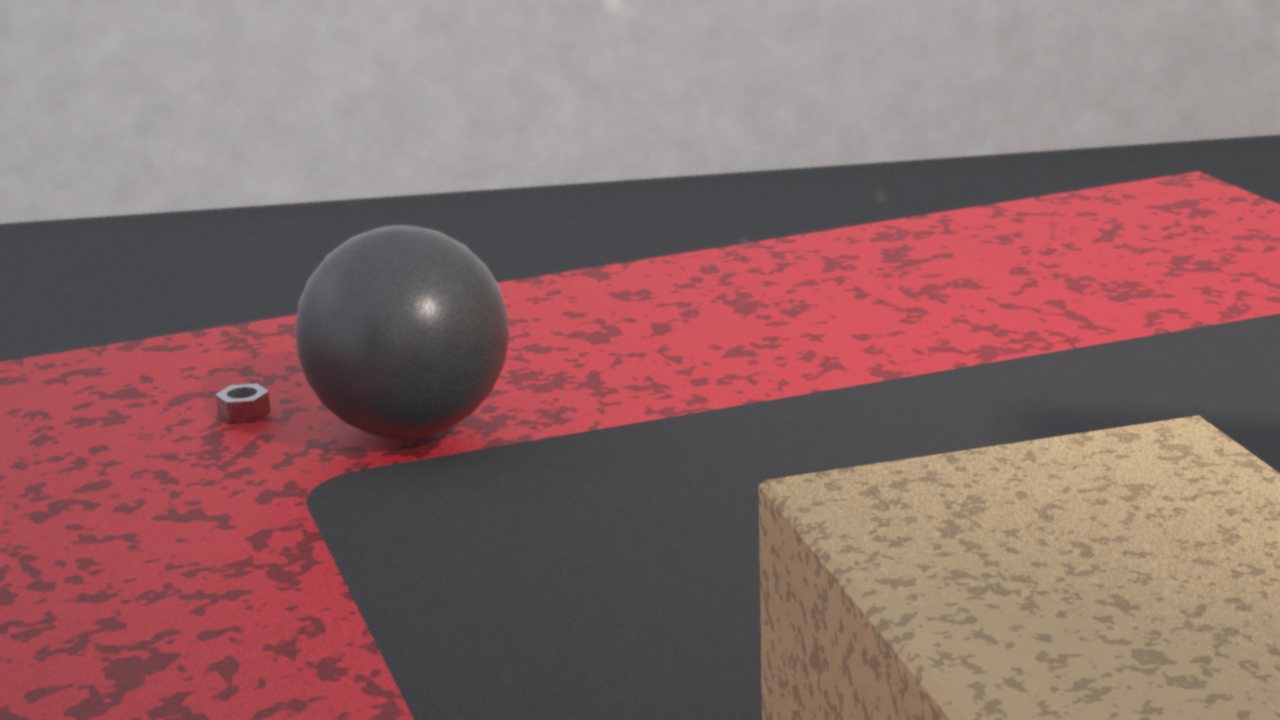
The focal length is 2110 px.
* **the spot at pixel (525,96) farther than the nut seen at (243,403) by:** 3129 mm
* **the ball seen at (402,332) farther than the spot at pixel (608,673) by:** 67 mm
* **the spot at pixel (355,332) farther than the spot at pixel (802,677) by:** 181 mm
